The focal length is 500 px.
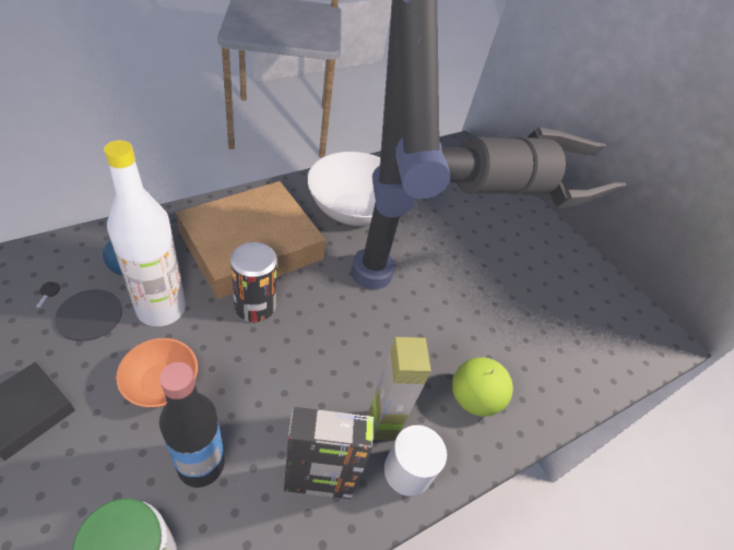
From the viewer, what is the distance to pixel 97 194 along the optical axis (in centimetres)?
178.0

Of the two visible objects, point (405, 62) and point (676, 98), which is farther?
point (676, 98)

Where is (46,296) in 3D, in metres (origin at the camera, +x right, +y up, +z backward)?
(-0.499, -0.033, -0.749)

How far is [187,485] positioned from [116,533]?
0.135 meters

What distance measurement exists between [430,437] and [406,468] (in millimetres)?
53

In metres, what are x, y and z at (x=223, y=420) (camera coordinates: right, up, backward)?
(-0.197, -0.199, -0.673)

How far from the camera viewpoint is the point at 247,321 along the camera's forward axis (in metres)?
0.777

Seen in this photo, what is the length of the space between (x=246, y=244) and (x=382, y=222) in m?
0.207

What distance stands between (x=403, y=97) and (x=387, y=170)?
141 millimetres

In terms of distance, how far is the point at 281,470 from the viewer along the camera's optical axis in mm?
644

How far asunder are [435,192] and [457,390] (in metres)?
0.287

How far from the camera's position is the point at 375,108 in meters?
2.426

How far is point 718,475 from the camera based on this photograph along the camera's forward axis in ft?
4.767

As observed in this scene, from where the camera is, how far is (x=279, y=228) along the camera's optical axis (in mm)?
853

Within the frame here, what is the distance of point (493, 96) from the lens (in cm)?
112.6

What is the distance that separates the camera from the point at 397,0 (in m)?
0.522

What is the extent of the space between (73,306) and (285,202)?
38.5 cm

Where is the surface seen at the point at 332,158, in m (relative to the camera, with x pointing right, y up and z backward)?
(-0.069, 0.231, -0.989)

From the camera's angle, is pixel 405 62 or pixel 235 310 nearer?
pixel 405 62

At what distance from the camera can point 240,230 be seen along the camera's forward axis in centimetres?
83.6

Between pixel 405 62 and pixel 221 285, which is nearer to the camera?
pixel 405 62
